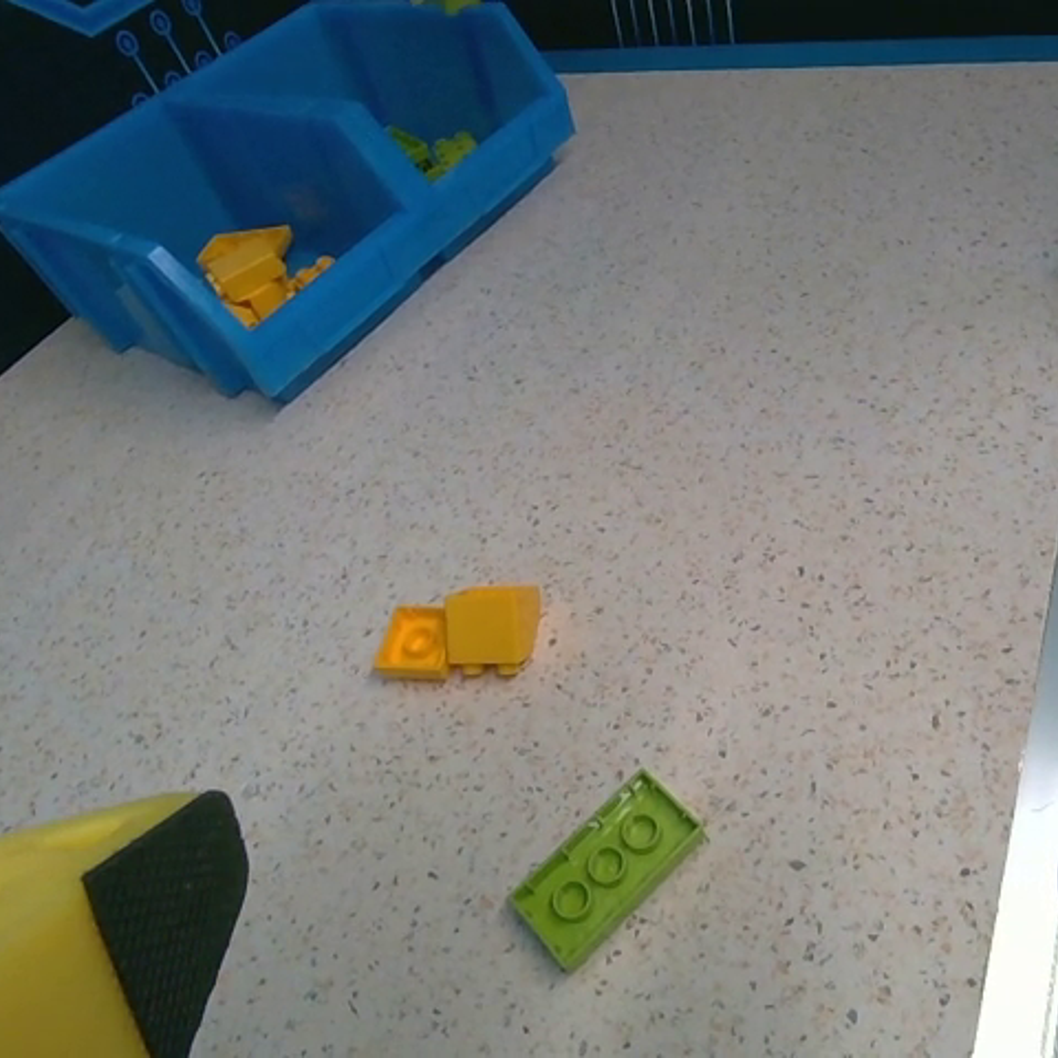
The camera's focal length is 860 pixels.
- How wide is the green lego @ (574, 902) where the fingers would close on it? Reply in plain English.
- 3 cm, roughly.
- When you look at this picture and think about how far things are from the camera, which would you say is nearer, the green lego @ (574, 902) or the blue bin @ (270, 137)? Reply in plain English.
- The green lego is closer to the camera.
- Check the length of the green lego @ (574, 902). Reply in plain English.
- 6 cm.
